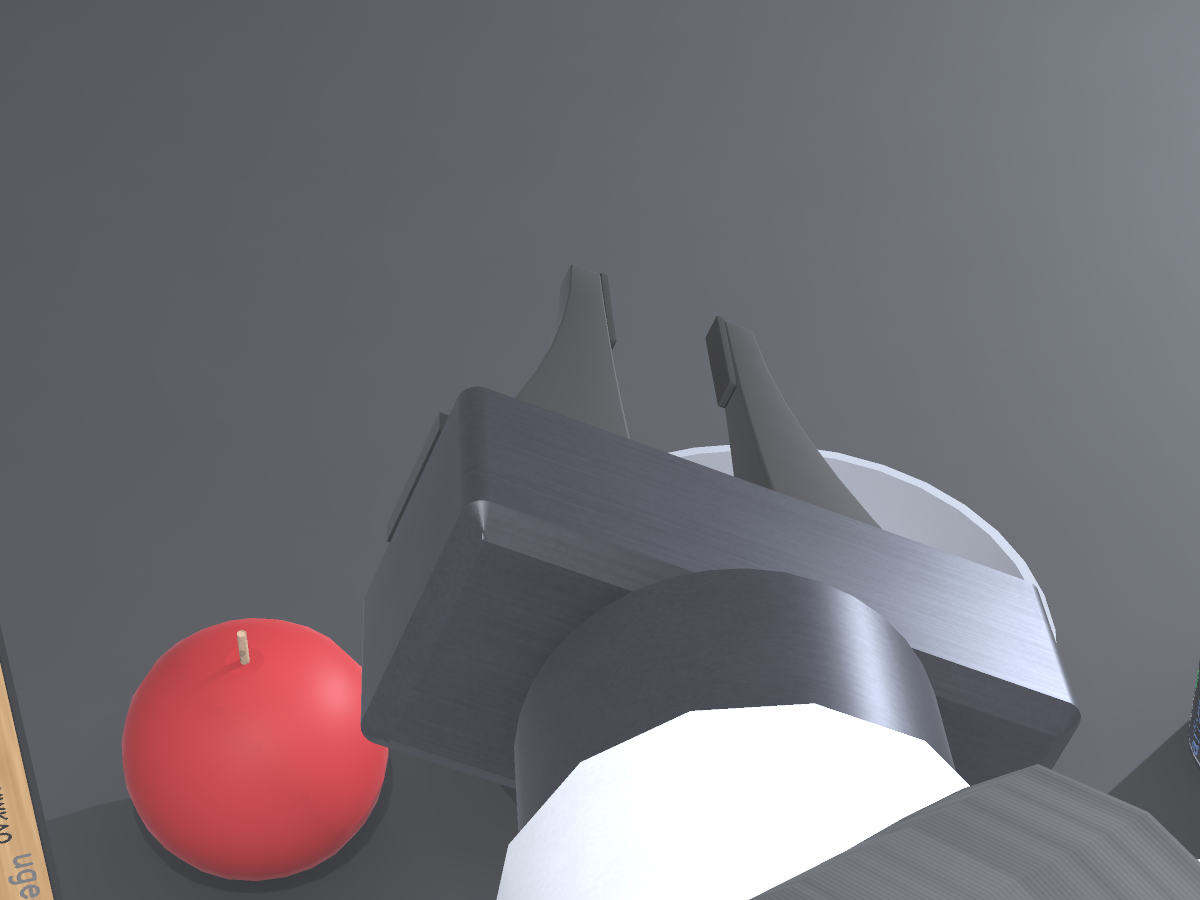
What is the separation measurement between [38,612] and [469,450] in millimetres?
507

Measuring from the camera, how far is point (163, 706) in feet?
2.62

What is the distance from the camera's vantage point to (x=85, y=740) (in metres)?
0.87

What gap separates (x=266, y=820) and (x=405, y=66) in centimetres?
42.2

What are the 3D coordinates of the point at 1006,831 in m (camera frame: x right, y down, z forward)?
(0.045, 0.043, 0.337)

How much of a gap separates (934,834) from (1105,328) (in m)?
0.69

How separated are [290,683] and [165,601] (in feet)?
0.42

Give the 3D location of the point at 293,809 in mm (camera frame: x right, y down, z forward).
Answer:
(-80, 94, 792)

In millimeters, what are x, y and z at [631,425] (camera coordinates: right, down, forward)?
(10, -8, 976)

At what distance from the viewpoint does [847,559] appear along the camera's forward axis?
44.9 cm

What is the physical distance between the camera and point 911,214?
41.80 inches

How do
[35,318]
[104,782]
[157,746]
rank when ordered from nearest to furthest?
[157,746], [104,782], [35,318]

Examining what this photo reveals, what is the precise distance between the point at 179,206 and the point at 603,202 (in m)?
0.15

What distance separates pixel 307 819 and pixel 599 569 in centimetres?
39.0

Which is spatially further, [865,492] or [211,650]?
[865,492]

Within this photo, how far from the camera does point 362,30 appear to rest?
1156 millimetres

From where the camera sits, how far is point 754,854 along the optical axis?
0.35m

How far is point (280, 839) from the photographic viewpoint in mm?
795

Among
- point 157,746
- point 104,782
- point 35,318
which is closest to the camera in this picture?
point 157,746

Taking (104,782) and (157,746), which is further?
(104,782)

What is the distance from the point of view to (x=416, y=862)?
0.83m

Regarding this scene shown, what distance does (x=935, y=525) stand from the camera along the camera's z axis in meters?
0.88

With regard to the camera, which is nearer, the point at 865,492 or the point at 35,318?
the point at 865,492
